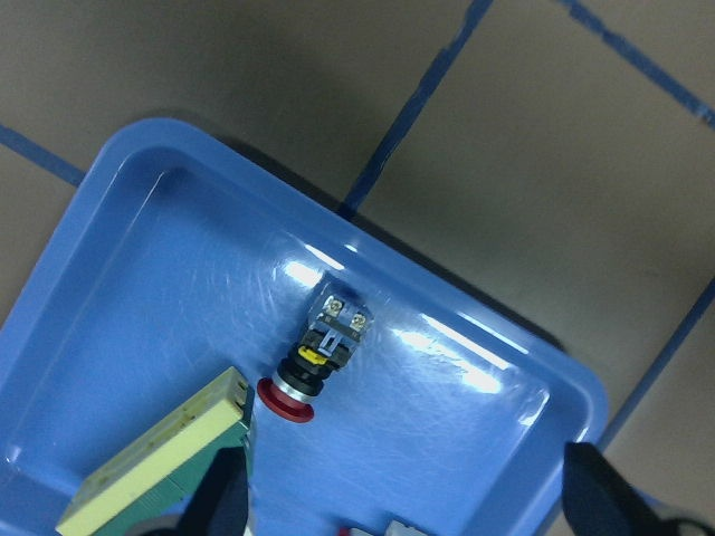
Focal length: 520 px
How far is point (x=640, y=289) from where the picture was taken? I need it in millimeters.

344

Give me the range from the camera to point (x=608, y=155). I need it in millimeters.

324

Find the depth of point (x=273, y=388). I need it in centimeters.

29.8

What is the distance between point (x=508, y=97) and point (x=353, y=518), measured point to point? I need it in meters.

0.288

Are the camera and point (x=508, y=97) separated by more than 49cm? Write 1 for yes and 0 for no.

0

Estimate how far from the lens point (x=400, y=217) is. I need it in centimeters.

31.5

